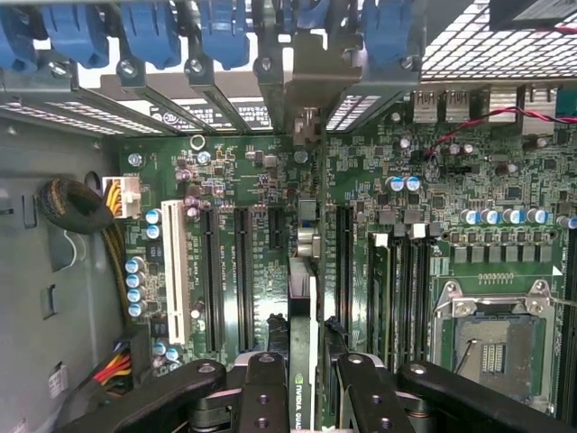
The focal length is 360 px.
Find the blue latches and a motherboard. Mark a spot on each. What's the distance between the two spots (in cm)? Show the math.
Blue latches: at (226, 31), depth ≈ 8.9 cm
Motherboard: at (235, 180), depth ≈ 21.5 cm
Difference in the image plane ≈ 2.9 cm
Depth difference = 21.5 - 8.9 = 12.6 cm
Distance = √(difference in the image plane² + depth difference²) = √(2.9² + 12.6²) = 12.9 cm
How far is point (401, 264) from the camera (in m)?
0.218
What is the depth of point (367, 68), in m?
0.102
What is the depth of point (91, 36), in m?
0.091
